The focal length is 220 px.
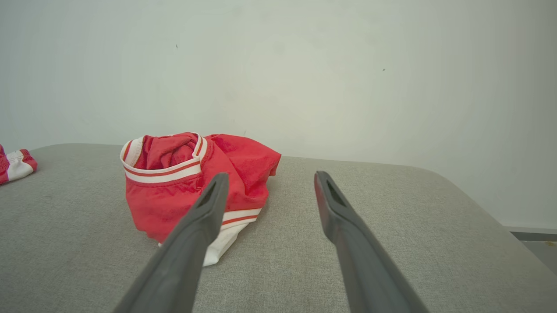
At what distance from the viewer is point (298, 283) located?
0.701 ft

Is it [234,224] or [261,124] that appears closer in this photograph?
[234,224]

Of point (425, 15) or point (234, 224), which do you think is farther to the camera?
point (425, 15)

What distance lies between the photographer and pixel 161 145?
280mm

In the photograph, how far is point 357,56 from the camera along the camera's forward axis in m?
0.582

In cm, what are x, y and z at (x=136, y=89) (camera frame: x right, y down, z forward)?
(-44.1, -20.8, 67.3)

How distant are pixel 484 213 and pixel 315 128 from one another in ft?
1.433

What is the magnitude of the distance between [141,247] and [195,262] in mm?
234

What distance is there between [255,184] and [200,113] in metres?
0.477

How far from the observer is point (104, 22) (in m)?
0.613

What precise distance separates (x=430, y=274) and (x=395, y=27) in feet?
1.893

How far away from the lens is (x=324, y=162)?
48.4cm

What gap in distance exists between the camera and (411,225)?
293 millimetres

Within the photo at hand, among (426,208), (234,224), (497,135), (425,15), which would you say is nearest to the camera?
(234,224)

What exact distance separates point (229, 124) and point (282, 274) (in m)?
0.539

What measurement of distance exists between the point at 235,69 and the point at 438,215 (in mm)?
589

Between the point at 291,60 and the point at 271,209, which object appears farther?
the point at 291,60

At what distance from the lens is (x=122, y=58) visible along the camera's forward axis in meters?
0.644

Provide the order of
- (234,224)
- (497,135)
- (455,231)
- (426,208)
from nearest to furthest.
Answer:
(234,224)
(455,231)
(426,208)
(497,135)

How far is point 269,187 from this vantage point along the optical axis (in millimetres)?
370

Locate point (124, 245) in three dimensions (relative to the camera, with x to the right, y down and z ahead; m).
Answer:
(-0.186, 0.107, 0.247)

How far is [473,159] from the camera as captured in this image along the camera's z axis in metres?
0.643

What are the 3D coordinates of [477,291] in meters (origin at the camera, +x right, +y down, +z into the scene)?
(0.212, 0.144, 0.205)
